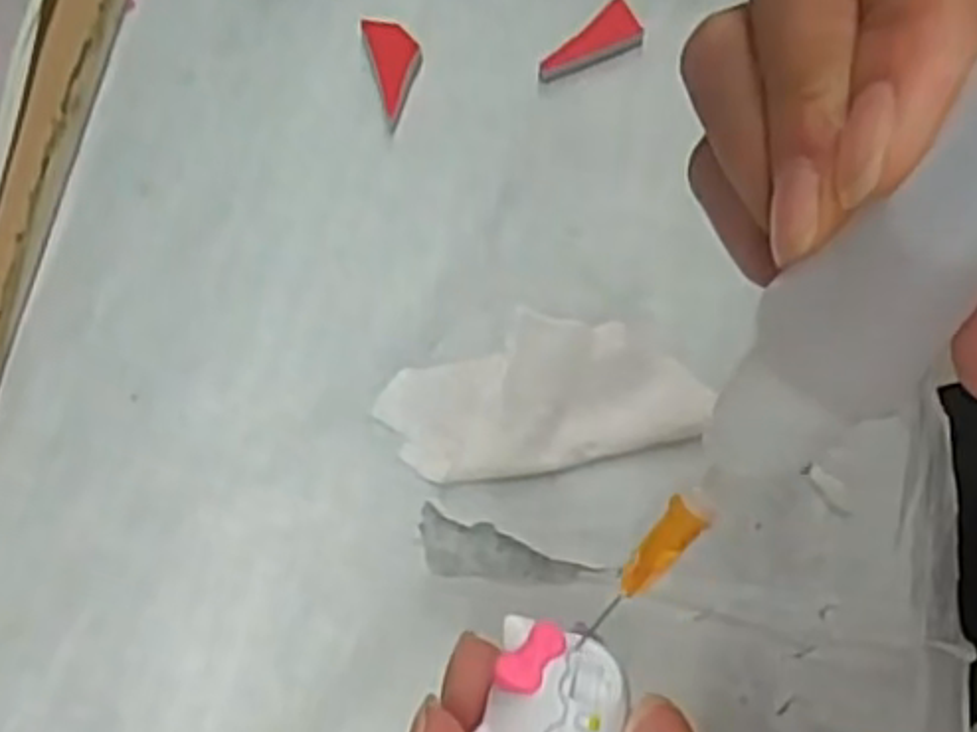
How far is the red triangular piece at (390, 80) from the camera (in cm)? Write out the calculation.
Edge pixels: (363, 18), (395, 129)
Physical size: about 3.4 cm
Size in the image = sqrt((395 - 363)^2 + (129 - 18)^2) = 116 px
Focal length: about 1160 px
Depth = focal length * physical size / size in the image = 1160 * 3.4 / 116 = 34.0 cm
